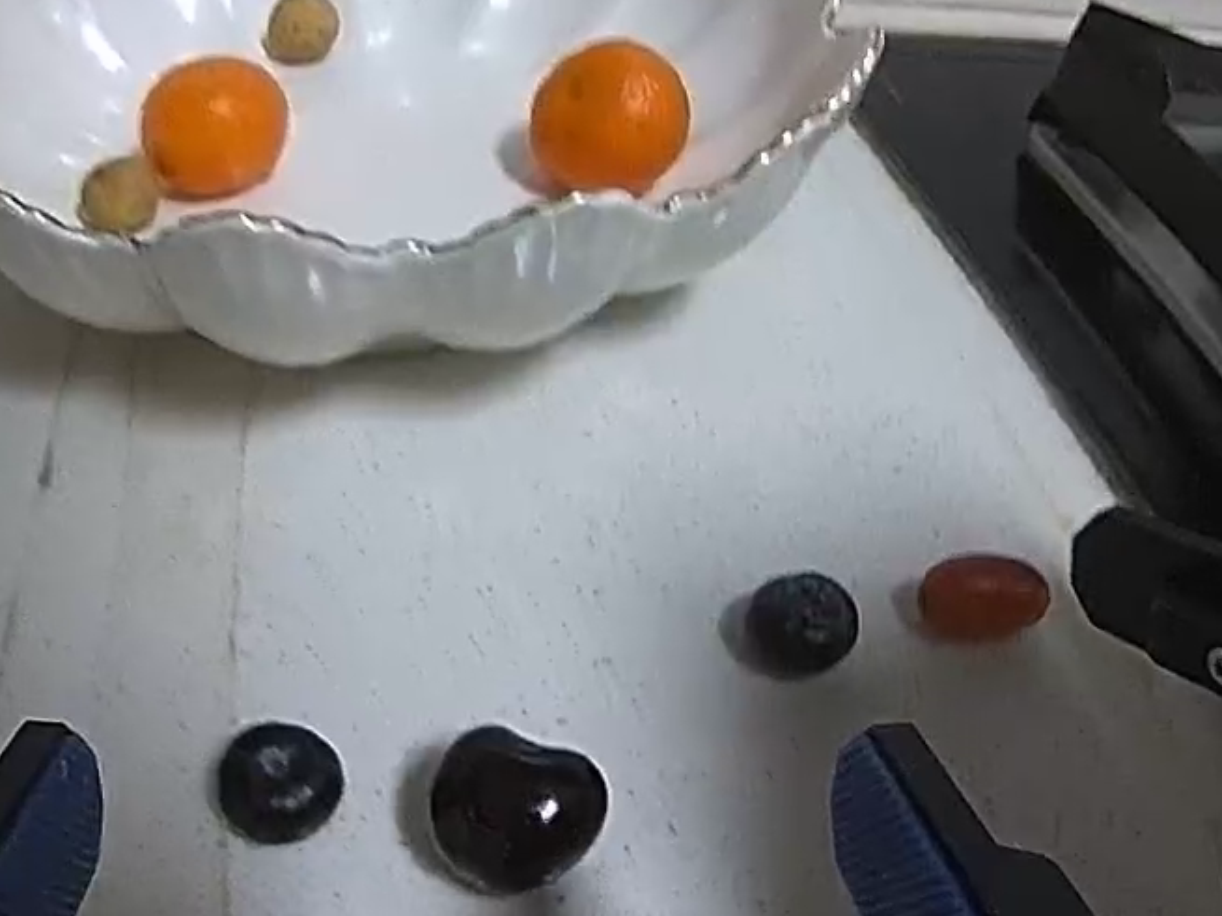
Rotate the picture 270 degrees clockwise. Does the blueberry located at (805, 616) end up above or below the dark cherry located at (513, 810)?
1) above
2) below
1
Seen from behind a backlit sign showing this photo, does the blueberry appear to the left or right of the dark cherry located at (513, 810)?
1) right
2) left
2
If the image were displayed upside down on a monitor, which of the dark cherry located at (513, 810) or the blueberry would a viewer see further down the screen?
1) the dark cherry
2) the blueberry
2
